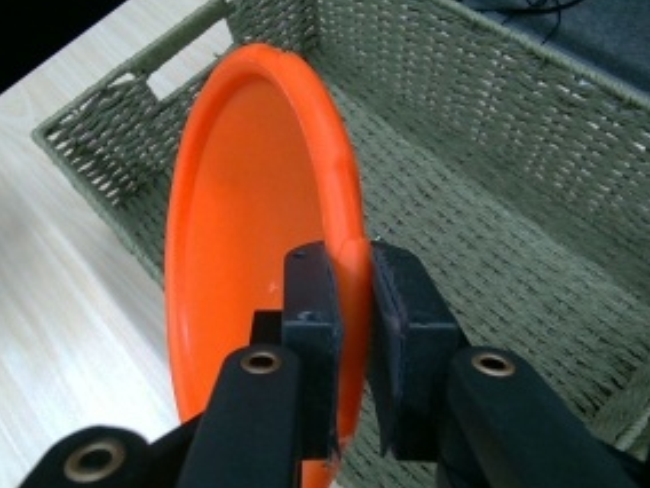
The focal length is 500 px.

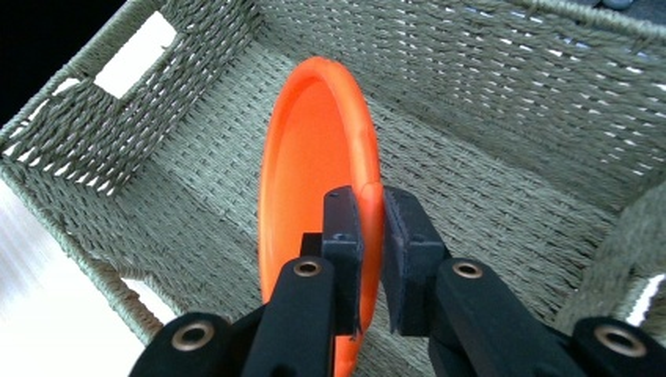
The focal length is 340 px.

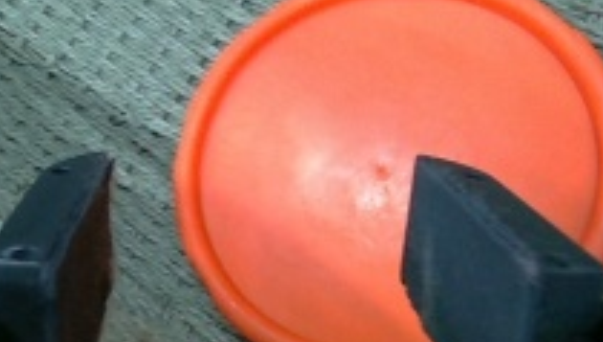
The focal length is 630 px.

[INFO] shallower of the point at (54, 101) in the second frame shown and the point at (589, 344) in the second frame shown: The point at (589, 344) in the second frame shown.
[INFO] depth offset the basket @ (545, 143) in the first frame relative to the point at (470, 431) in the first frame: 292 mm.
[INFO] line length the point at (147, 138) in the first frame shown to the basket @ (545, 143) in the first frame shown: 304 mm.
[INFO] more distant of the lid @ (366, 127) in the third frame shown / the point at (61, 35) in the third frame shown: The point at (61, 35) in the third frame shown.
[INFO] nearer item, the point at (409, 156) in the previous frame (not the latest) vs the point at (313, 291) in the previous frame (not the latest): The point at (313, 291) in the previous frame (not the latest).
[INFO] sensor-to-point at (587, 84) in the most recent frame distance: 208 mm.
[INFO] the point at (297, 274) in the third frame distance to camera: 217 mm.
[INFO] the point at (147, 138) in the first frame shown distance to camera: 403 mm.
